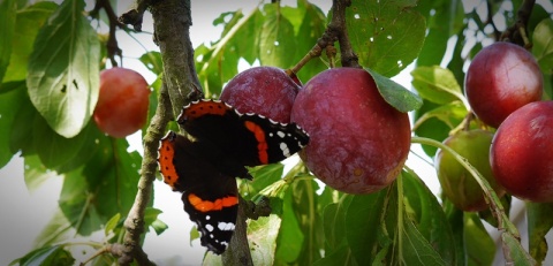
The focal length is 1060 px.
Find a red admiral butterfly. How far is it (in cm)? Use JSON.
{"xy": [220, 161], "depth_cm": 33.8}
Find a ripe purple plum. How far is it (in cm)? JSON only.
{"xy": [351, 131], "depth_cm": 32.9}
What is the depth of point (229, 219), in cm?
32.5
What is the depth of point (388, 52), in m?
0.390
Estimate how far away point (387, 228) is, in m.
0.419
